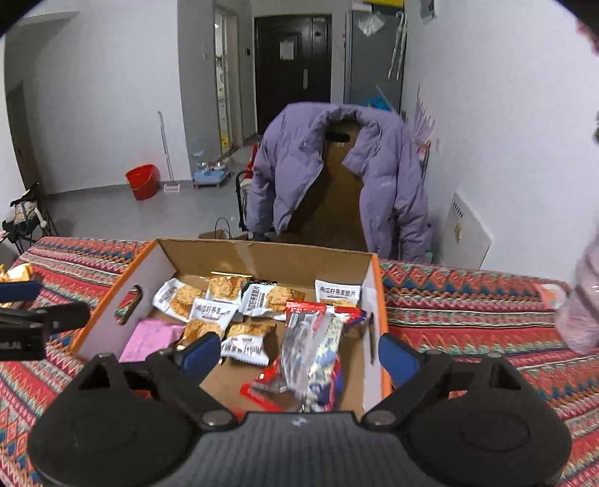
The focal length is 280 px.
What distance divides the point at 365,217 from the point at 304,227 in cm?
28.0

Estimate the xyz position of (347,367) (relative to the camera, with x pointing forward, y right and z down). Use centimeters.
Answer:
(30.1, 5.2, 11.0)

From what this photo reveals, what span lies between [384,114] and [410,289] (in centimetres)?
70.7

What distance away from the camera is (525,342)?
308mm

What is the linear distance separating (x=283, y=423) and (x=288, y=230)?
3.585ft

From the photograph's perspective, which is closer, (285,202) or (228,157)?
(285,202)

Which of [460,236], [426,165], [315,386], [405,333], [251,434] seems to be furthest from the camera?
[426,165]

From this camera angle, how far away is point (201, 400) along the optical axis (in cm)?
6.2

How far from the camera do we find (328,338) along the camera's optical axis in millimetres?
297

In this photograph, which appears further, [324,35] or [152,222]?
[324,35]

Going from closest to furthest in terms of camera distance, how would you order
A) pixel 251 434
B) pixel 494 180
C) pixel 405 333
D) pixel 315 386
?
pixel 251 434, pixel 315 386, pixel 405 333, pixel 494 180

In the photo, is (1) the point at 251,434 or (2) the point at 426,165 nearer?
(1) the point at 251,434

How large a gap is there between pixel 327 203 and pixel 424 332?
766 mm

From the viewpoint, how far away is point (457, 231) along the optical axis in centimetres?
109.2

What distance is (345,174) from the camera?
3.132 ft

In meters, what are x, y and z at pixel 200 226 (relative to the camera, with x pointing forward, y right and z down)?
(2.017, -0.771, -0.343)

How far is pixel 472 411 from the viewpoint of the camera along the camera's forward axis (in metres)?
0.05

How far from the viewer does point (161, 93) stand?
76.53 inches

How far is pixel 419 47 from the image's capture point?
147.2 cm

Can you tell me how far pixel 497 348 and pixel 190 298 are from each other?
43.6 cm

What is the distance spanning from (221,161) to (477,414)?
126.39 inches

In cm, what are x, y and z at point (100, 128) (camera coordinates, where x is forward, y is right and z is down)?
(215.8, -219.3, -155.7)

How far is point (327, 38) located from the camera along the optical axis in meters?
3.06
